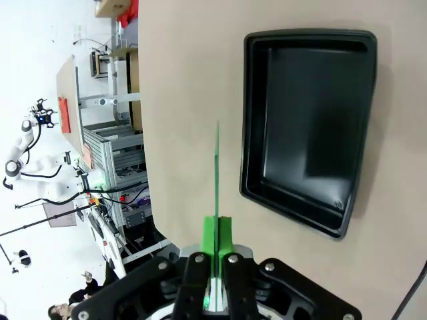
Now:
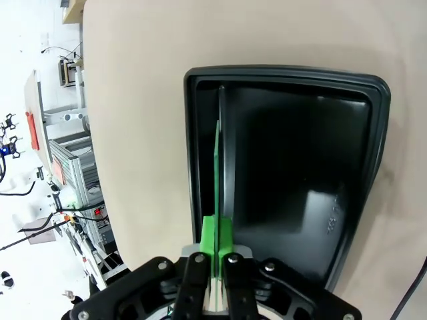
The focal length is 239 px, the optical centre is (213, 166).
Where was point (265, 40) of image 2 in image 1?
[300, 18]
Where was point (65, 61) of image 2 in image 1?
[97, 52]
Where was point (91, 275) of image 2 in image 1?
[109, 259]
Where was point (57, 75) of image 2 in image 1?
[88, 66]
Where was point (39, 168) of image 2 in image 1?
[67, 152]
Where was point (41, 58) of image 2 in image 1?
[72, 49]
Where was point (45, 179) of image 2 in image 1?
[71, 164]
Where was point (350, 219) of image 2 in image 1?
[362, 126]
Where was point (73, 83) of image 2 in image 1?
[105, 74]
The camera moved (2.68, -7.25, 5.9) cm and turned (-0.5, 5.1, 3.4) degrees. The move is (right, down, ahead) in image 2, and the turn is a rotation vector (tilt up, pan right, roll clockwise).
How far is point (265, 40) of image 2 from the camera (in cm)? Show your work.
Match in image 1: (300, 18)
Lens distortion: too large to triangulate
Depth by eye ≈ 15.1 cm
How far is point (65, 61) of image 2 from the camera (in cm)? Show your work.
Match in image 1: (97, 52)
Lens distortion: too large to triangulate
Depth by eye ≈ 213.7 cm
